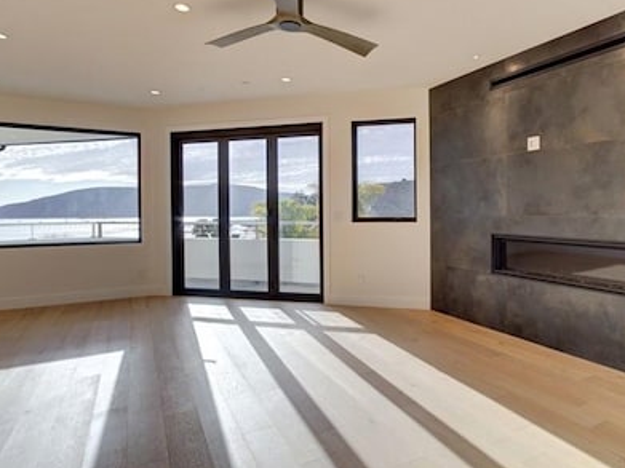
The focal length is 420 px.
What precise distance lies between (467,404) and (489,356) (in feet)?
2.90

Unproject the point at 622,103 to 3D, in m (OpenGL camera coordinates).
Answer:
(2.20, 0.93, -2.63)

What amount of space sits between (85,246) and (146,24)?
142 inches

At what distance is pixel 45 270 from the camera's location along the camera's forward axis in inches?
231

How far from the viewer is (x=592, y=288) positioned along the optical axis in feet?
9.64

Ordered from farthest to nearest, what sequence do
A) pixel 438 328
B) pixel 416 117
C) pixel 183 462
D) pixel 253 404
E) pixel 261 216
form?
1. pixel 261 216
2. pixel 416 117
3. pixel 438 328
4. pixel 253 404
5. pixel 183 462

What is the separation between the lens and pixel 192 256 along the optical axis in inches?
243

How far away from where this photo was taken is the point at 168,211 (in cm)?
614

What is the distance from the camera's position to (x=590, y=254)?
2968 mm

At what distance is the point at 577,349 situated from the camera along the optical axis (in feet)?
10.00

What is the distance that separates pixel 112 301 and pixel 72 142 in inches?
83.4

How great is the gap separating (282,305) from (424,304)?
173 centimetres

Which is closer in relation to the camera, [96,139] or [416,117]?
[416,117]

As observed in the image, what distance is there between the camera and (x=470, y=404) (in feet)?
8.01

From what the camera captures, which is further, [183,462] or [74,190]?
[74,190]

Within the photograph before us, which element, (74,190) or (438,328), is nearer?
(438,328)

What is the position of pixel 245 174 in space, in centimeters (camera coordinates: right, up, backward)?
(-84, 80, -577)

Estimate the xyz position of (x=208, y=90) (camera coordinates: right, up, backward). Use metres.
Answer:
(-1.16, 1.68, -5.07)

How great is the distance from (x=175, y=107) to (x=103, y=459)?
4708 millimetres

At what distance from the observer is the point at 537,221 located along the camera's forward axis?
3352mm

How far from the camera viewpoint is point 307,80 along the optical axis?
460 cm

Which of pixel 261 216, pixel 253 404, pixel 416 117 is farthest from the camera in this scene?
pixel 261 216

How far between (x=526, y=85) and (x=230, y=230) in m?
4.05
